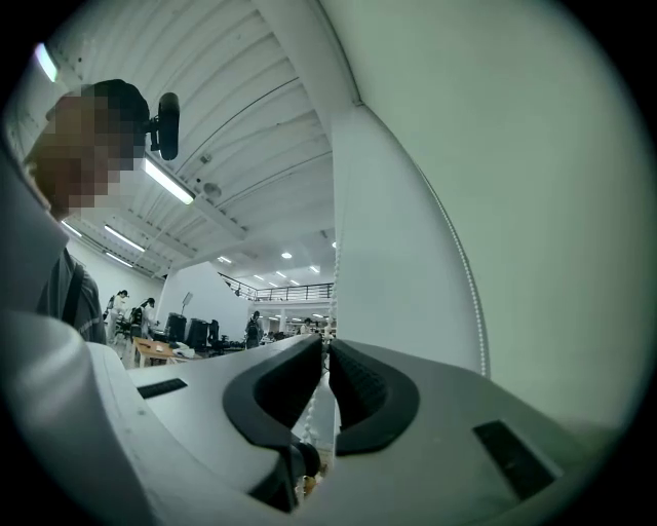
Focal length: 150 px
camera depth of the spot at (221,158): 1185 millimetres
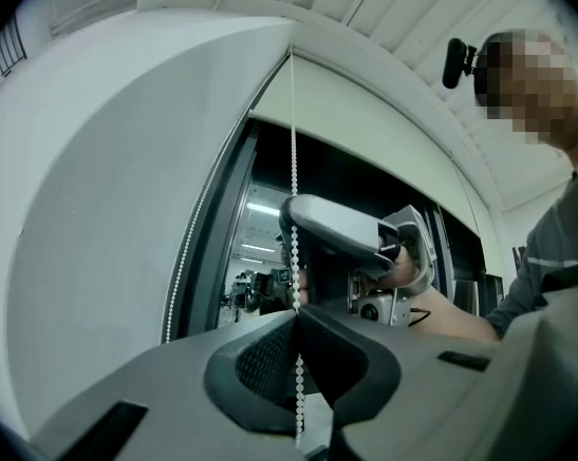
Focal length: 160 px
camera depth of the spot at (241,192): 362 millimetres
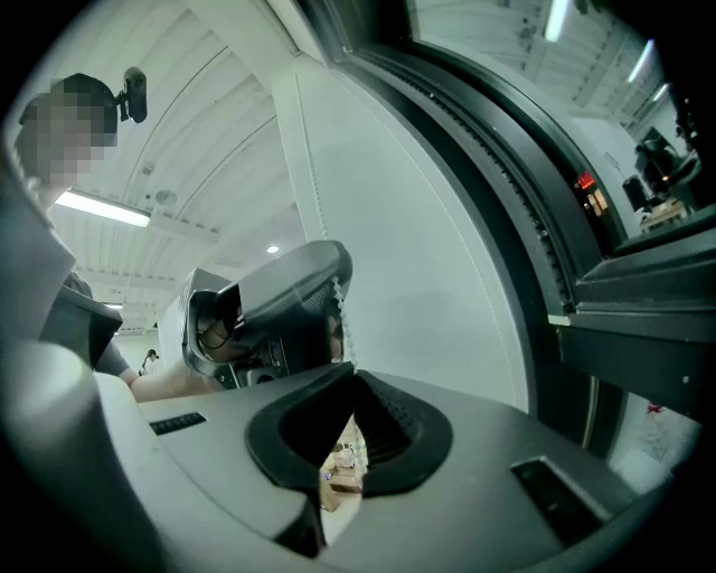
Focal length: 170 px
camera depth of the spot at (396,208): 231 millimetres
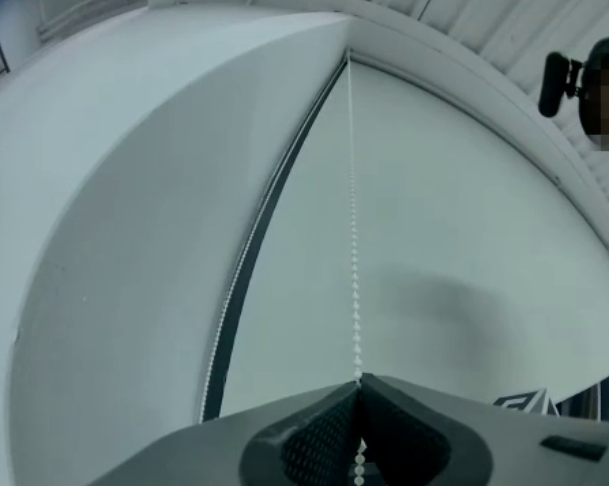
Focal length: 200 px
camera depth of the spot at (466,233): 350 millimetres
